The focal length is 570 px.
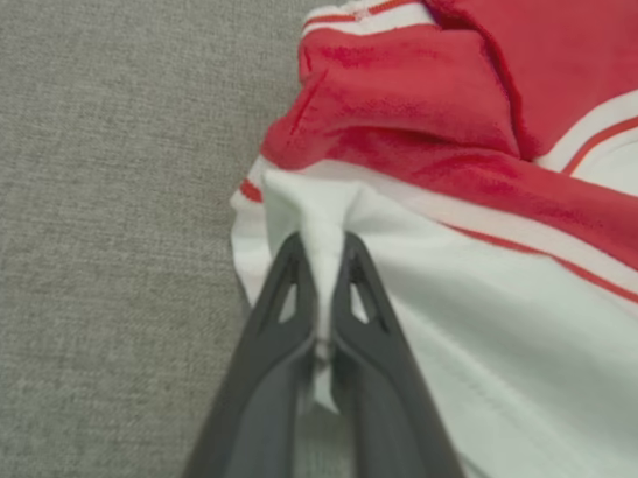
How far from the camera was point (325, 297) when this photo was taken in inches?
3.46

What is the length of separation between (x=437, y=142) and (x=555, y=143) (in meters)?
0.045

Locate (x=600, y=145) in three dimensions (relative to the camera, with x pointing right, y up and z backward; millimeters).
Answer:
(93, 31, -188)

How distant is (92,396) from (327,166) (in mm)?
73

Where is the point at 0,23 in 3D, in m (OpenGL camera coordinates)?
(-0.100, 0.068, -0.172)

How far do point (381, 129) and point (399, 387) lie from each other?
0.081 meters

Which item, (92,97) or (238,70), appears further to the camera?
(238,70)

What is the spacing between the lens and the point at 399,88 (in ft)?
0.435

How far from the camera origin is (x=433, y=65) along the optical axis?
141 millimetres

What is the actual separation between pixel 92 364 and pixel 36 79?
91 mm

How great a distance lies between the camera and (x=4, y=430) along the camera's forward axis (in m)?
0.109

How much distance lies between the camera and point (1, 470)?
4.13 inches

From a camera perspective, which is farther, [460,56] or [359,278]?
[460,56]

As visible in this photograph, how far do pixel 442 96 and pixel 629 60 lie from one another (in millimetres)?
100

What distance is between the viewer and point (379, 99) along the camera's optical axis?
12.9 cm

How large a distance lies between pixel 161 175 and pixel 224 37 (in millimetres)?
70

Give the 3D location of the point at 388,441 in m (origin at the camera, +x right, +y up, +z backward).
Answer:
(0.008, -0.024, -0.068)

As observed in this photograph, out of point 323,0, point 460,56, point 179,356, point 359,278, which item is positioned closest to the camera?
point 359,278

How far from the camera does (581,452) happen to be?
0.432 ft

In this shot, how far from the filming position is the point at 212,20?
0.662 ft

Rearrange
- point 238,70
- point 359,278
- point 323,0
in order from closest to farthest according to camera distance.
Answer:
point 359,278 < point 238,70 < point 323,0

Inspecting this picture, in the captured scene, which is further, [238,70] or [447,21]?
[238,70]

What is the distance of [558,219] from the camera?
0.500ft
